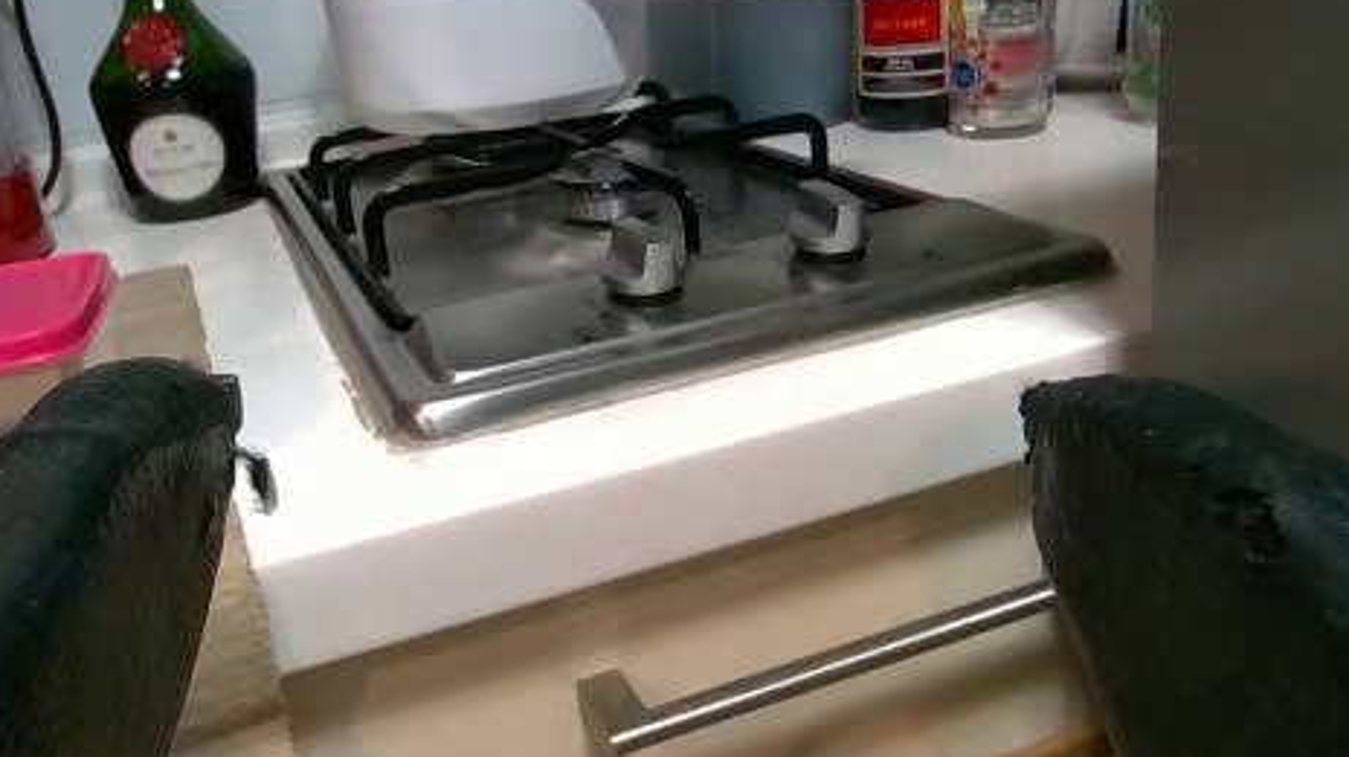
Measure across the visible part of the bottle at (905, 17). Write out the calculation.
True size ≈ 6.2 cm
Endpoints: (860, 17), (964, 17)
Size in the image = 964 - 860 = 104 px
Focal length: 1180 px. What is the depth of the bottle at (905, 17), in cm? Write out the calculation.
Depth = focal length * true size / size in the image = 1180 * 6.2 / 104 = 70.3 cm
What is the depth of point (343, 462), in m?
0.372
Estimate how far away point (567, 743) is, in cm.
37.8
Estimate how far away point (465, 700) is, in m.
0.359
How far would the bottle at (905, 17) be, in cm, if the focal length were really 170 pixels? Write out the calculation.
Depth = focal length * true size / size in the image = 170 * 6.2 / 104 = 10.1 cm
